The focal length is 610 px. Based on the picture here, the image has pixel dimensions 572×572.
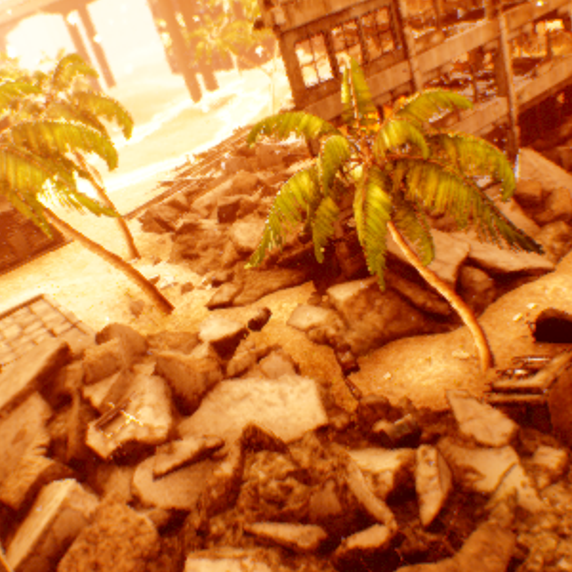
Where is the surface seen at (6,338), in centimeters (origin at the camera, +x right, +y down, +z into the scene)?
(-1222, 219, 2647)

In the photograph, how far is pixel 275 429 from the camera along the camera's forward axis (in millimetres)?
16303

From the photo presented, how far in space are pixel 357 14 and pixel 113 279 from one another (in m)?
17.4

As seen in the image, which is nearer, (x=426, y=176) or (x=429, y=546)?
(x=429, y=546)

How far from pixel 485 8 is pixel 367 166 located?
13.4 metres

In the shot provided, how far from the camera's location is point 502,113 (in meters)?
24.1

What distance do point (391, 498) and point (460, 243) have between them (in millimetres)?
9769

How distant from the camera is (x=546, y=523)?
42.5 feet

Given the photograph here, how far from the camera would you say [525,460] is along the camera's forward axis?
14323 mm

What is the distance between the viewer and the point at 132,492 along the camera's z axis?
14.3 meters

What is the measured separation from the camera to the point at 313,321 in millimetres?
20791

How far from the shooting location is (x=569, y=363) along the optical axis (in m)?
15.6

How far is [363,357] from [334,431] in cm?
366

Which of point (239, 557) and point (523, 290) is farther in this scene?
point (523, 290)

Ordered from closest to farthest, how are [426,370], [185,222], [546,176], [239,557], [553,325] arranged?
[239,557], [553,325], [426,370], [546,176], [185,222]

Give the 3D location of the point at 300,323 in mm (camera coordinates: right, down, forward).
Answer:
(460, 1174, 21047)

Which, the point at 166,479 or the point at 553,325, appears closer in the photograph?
the point at 166,479

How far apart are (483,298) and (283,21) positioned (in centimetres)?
1042

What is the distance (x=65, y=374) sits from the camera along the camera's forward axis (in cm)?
1879

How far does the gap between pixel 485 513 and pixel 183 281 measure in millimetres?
16272

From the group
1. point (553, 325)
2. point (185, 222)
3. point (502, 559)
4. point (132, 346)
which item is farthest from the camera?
point (185, 222)

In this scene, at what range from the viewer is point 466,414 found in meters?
14.8

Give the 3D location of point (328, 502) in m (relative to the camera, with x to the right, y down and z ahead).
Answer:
(0.87, 4.43, 13.17)
